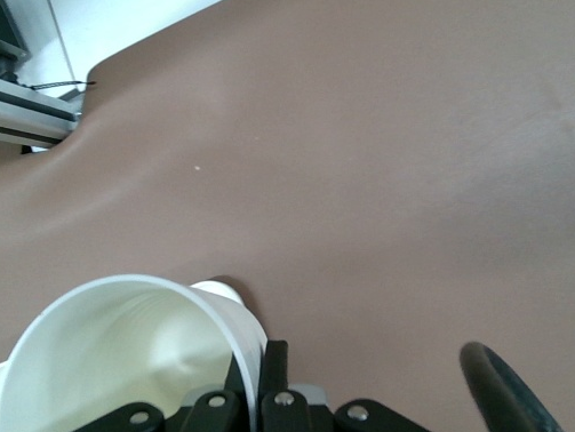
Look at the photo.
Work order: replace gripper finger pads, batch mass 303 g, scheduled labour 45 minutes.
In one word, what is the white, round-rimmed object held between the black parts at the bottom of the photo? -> Cup
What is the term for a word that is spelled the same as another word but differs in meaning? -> Such a word is called a homograph.
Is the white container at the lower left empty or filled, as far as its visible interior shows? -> Empty
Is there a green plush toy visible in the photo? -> No
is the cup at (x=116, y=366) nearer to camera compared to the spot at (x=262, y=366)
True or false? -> false
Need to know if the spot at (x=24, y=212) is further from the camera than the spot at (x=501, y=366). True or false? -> true
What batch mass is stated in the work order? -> The stated batch mass is 303 g.
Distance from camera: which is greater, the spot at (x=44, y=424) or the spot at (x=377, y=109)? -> The more distant is the spot at (x=377, y=109).
